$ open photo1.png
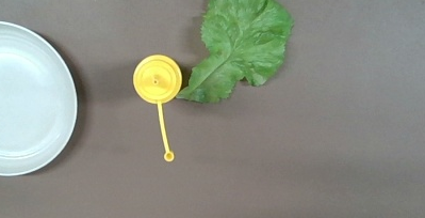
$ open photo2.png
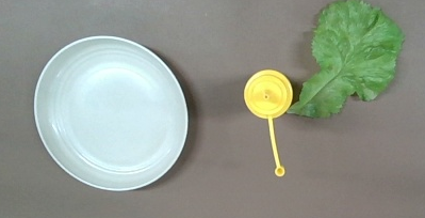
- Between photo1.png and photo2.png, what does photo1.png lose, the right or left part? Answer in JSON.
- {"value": "left"}
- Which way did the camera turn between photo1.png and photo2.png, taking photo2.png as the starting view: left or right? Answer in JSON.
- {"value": "right"}
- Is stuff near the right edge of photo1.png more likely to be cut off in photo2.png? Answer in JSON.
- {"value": "yes"}
